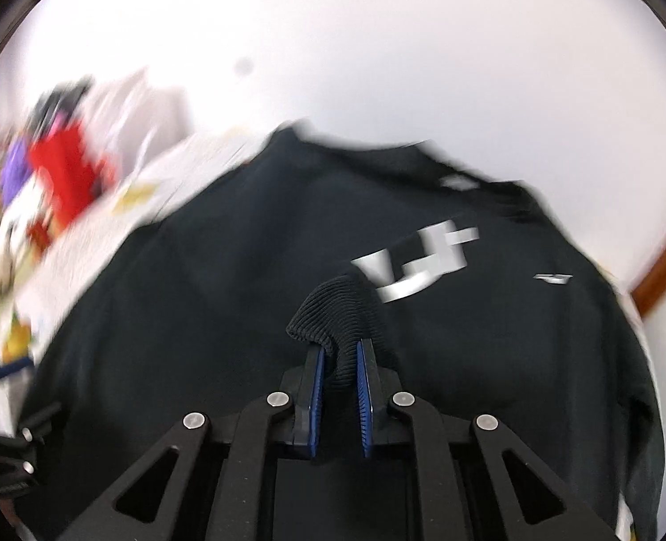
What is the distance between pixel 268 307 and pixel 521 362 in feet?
0.72

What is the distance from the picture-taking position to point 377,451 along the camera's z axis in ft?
0.21

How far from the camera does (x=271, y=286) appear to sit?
217 mm

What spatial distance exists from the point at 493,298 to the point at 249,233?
9.49 inches

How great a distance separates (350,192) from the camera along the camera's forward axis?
313mm

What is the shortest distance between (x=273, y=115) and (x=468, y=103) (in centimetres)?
31.2

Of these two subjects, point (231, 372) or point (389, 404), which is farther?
point (231, 372)

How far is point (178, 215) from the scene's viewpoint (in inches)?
9.97

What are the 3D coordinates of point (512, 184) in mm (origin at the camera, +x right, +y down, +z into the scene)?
(276, -133, 343)

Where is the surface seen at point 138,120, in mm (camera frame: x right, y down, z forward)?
(-380, -289, 370)

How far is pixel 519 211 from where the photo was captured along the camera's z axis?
337mm

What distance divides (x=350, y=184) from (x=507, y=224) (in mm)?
227

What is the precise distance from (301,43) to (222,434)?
0.46m

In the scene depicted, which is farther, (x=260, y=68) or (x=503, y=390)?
(x=260, y=68)

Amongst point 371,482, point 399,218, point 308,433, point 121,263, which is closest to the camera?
point 308,433

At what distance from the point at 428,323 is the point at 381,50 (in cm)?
36.3

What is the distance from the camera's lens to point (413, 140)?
372 mm

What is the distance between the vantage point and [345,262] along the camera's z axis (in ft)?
0.79

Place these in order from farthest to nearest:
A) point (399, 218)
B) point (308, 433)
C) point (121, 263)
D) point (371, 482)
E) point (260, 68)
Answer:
point (260, 68) → point (399, 218) → point (121, 263) → point (371, 482) → point (308, 433)

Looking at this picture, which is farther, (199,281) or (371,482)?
(199,281)

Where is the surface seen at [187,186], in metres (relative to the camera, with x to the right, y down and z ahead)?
(-0.200, -0.115, 0.327)

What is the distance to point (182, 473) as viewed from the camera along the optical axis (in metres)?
0.04

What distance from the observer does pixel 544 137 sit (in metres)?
0.29
